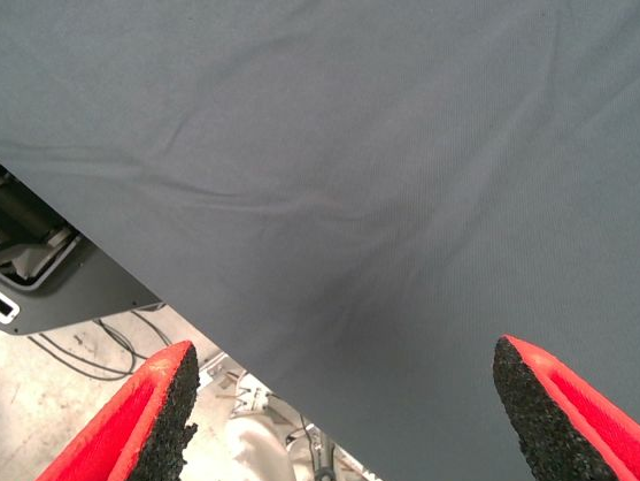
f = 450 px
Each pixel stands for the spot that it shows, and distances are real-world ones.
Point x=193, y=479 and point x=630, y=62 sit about 1.702 m from each other.
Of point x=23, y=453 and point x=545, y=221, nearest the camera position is point x=545, y=221.
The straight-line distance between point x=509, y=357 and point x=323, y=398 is 0.257 m.
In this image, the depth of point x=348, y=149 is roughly 0.271 m.
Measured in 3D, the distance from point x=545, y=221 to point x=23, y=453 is 1.815 m.
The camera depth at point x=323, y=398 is 0.329 m.
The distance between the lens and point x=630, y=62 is 0.263 m.
